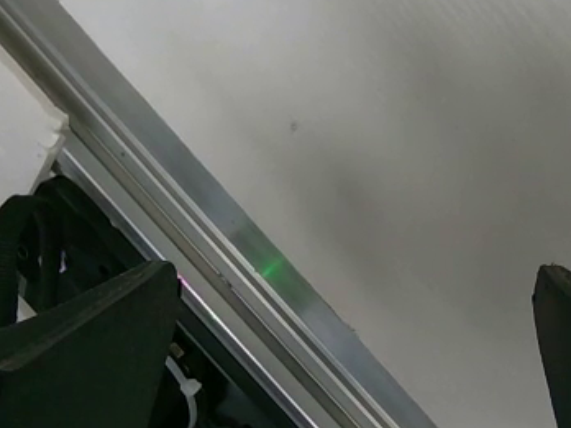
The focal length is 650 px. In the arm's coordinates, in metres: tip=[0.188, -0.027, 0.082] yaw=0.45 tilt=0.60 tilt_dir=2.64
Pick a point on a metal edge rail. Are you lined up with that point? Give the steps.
Metal edge rail: at (115, 125)
Where the gripper would land if lowered straight down: (447, 170)
Gap right in the image ≈ -0.152 m
Gap up in the image ≈ -0.003 m
Image right, in the arm's axes = (cos(yaw), sin(yaw)) = (cos(0.45), sin(0.45)) = (0.900, 0.435)
Image up, in the arm's axes = (-sin(yaw), cos(yaw)) = (-0.435, 0.900)
Move = gap right * image right + gap up * image up = -0.152 * (0.900, 0.435) + (-0.003) * (-0.435, 0.900) = (-0.135, -0.069) m
New position = tip + move = (0.188, -0.027) + (-0.135, -0.069) = (0.053, -0.096) m
Length of the move = sqrt((-0.135)^2 + (-0.069)^2) = 0.152 m
Lined up (within 0.02 m)? 0.152 >= 0.02, so no
